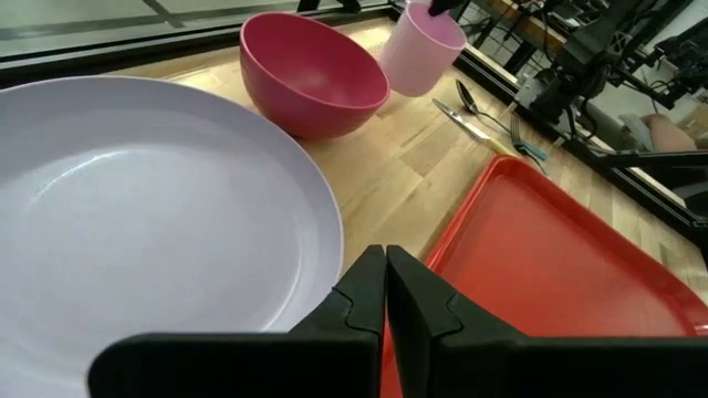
Looking through the camera, the lavender plate near (144, 210) is about 25.4 cm away.
The z-distance from the camera to pixel (44, 163) is 24.3 cm.
From the lens, pixel (594, 259) is about 46.4 cm away.
Pixel (491, 258) sits 38.1 cm from the camera.
Pixel (94, 103) and pixel (645, 218) differ in depth, and the closer of them is pixel (94, 103).
